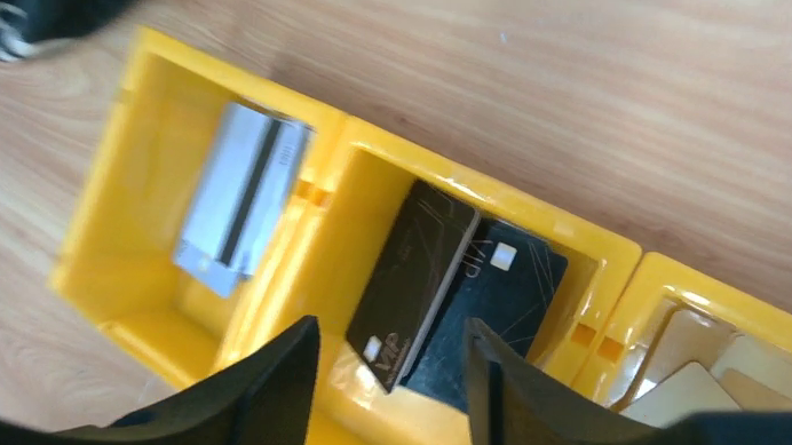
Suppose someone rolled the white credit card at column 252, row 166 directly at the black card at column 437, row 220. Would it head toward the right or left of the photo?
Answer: right
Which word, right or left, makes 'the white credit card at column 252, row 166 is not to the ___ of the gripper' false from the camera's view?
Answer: left
